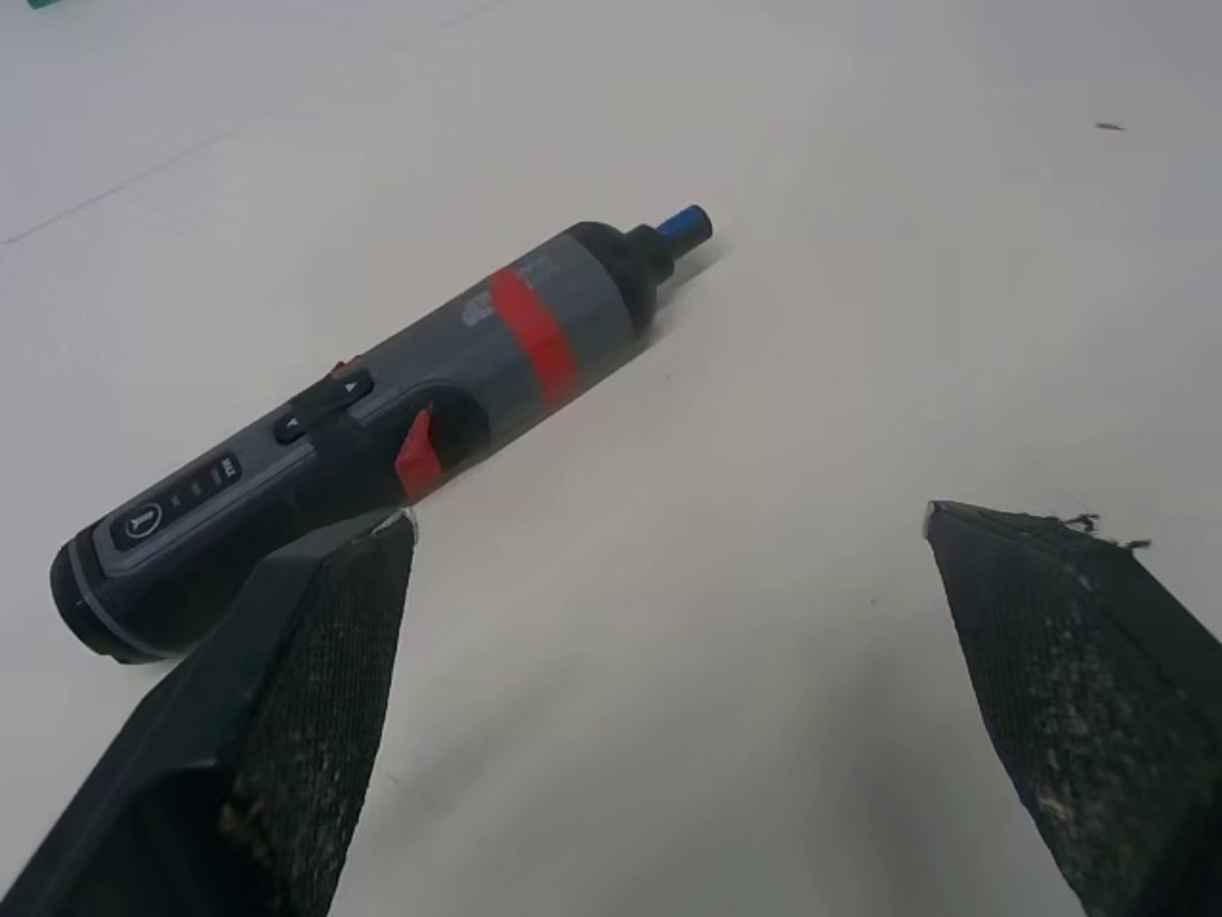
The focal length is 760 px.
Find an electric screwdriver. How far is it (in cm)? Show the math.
Pixel: (468, 377)
Endpoints: (73, 630), (709, 220)
Size in the image = √((709 − 73)² + (630 − 220)²) = 757 px
Real size ≈ 17.4 cm
Distance from the camera = focal length × real size ÷ size in the image = 760 × 17.4 ÷ 757 = 17.5 cm
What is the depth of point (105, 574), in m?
0.154
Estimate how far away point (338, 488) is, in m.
0.164
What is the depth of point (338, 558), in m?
0.077
